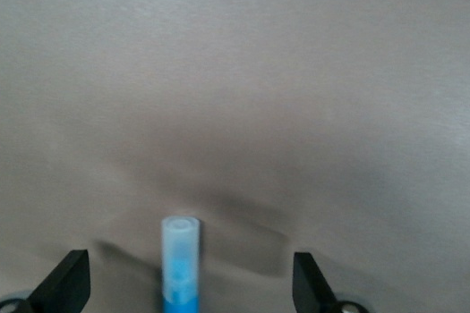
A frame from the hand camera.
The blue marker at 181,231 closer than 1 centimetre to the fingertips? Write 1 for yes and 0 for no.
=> 0
